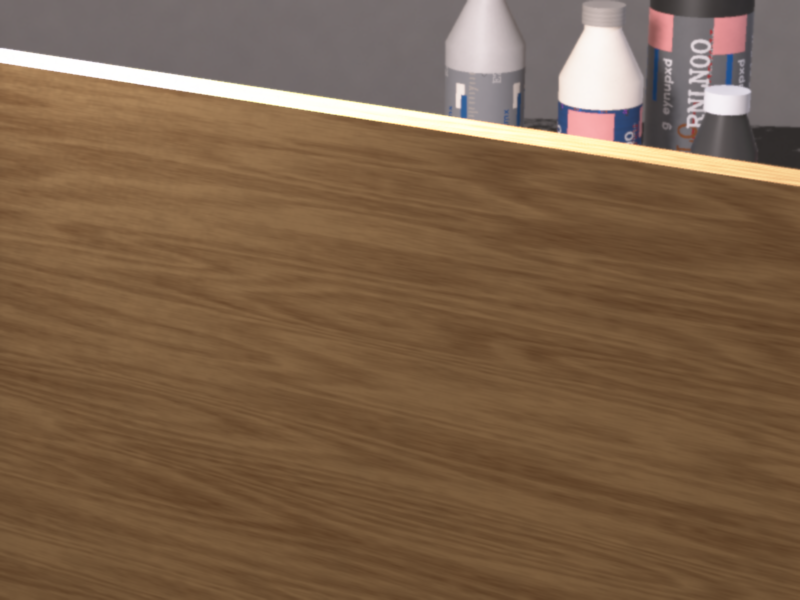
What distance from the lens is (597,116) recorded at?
1492 millimetres

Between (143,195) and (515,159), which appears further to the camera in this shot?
(143,195)

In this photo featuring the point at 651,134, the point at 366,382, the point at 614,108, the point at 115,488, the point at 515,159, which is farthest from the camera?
the point at 651,134

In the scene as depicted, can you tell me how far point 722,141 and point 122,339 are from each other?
59.9cm

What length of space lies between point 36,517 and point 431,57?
3.845 meters

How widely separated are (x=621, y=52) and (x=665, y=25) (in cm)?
8.2

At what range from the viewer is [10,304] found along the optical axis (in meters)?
0.953

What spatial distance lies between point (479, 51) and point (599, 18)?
0.422ft

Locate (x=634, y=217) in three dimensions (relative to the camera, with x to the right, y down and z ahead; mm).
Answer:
(85, -30, 781)

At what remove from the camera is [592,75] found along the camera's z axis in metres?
1.487

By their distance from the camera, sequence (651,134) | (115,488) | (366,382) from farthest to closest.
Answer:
(651,134) > (115,488) > (366,382)

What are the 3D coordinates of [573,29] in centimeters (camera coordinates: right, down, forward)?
(37.8, -59.0, 471.6)

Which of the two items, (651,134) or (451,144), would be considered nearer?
(451,144)

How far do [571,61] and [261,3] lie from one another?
10.915ft

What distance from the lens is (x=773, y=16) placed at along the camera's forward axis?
466.5cm

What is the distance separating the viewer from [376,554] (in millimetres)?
885

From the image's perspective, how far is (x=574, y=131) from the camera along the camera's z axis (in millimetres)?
1502

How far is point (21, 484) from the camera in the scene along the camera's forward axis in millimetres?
980

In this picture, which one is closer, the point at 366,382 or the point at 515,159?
the point at 515,159

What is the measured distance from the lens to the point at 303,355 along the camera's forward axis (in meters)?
0.876

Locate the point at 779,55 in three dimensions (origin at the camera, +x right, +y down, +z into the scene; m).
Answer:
(0.823, -0.530, 4.690)

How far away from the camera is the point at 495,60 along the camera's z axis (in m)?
1.588

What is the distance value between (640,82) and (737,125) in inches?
4.32
